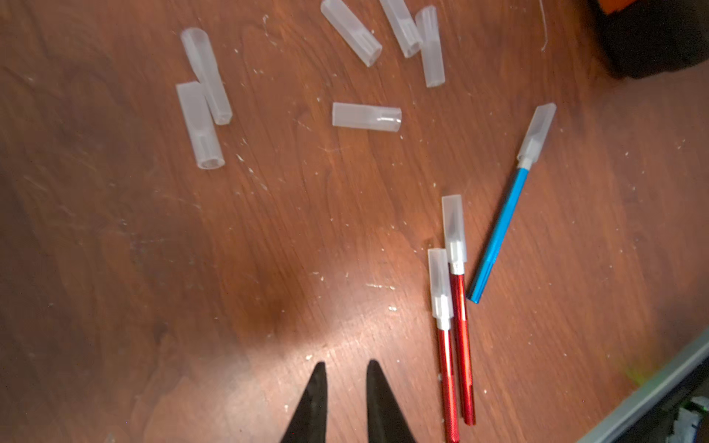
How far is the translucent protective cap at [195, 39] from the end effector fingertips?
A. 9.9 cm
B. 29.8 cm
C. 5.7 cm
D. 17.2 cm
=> D
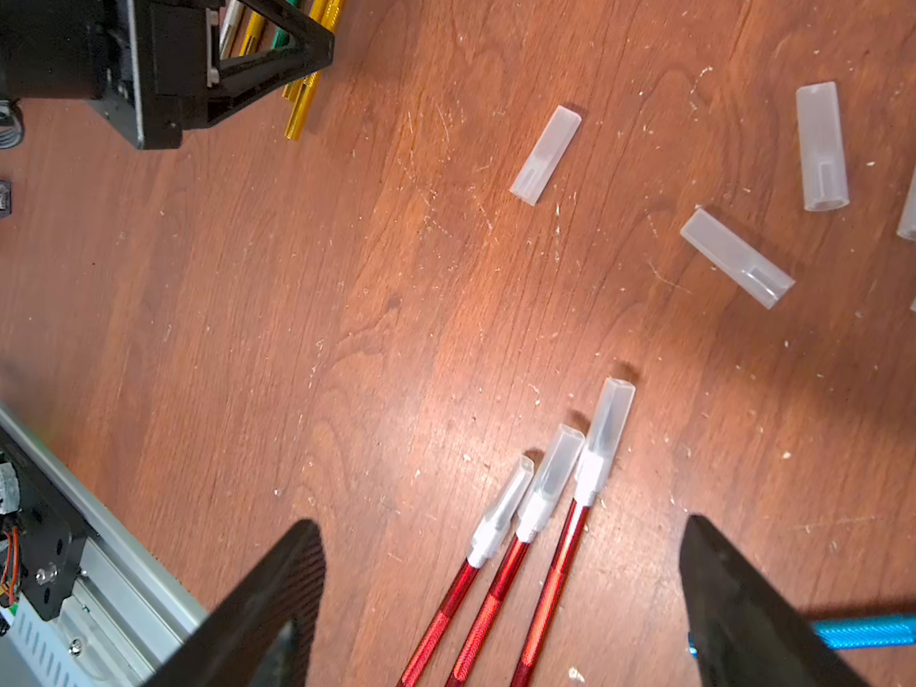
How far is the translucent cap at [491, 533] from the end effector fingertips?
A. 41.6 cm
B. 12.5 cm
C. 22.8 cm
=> B
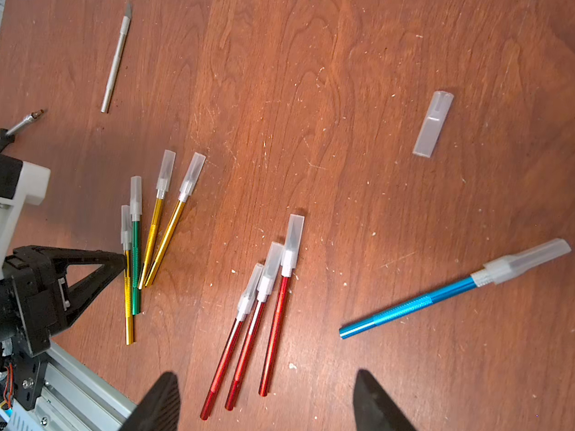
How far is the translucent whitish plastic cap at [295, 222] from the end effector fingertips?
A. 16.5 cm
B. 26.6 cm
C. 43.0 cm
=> A
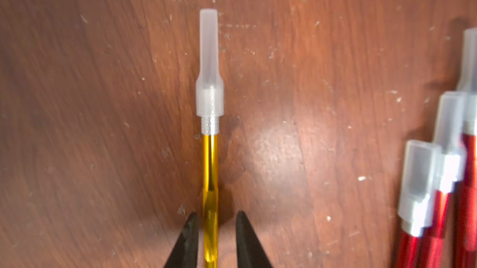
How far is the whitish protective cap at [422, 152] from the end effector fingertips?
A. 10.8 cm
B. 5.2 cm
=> A
